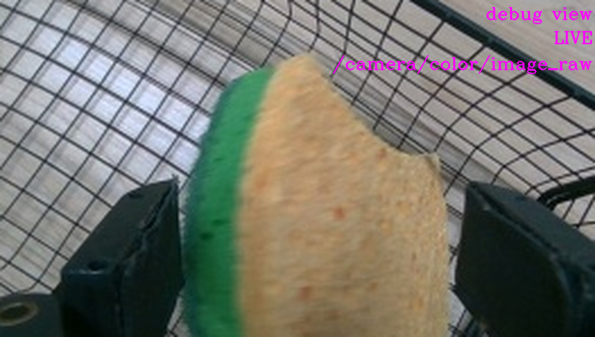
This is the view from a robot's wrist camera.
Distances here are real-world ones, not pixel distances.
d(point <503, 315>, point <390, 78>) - 13.7 cm
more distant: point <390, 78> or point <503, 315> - Point <390, 78>
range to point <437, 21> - 21.3 cm
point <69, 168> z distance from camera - 19.2 cm
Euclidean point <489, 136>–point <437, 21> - 5.4 cm
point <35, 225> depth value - 18.6 cm
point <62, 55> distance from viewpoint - 20.2 cm
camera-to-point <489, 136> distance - 20.1 cm
